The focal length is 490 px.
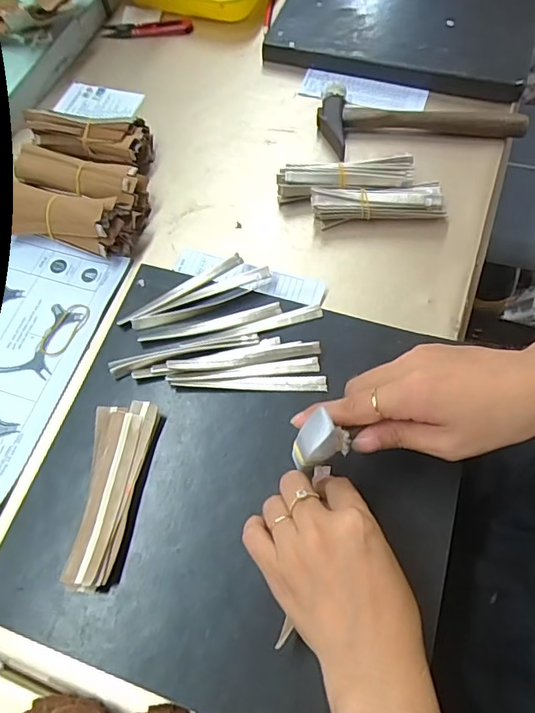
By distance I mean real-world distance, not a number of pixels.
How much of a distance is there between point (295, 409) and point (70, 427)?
177mm

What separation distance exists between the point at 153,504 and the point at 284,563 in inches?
4.79

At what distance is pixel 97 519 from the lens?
0.351m

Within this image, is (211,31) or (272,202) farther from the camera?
(211,31)

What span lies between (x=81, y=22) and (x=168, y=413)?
54.1 cm

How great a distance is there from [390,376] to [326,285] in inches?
6.83

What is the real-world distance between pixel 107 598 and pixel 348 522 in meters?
0.183

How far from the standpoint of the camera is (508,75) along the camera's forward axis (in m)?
0.525

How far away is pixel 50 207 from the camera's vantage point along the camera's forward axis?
457 millimetres

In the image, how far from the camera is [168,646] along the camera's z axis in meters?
0.322

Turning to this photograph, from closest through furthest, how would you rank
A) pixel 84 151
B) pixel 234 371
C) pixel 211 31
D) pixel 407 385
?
pixel 407 385
pixel 234 371
pixel 84 151
pixel 211 31

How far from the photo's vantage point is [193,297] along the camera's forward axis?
1.406 feet

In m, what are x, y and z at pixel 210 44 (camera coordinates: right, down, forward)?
(-0.071, -0.392, 0.620)

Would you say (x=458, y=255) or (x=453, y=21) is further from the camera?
(x=453, y=21)

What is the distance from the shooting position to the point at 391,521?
13.85 inches

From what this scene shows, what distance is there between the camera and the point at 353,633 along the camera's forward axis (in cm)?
25.5

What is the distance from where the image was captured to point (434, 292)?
452mm

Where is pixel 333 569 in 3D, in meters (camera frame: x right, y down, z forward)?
(0.036, 0.115, 0.267)

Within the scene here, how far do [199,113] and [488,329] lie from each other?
0.704 metres

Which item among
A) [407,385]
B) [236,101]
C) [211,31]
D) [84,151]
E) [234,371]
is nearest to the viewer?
[407,385]

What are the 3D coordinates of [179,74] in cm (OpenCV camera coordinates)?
(-10.5, -33.6, 59.0)

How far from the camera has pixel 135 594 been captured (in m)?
0.337

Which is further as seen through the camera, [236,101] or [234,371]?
[236,101]
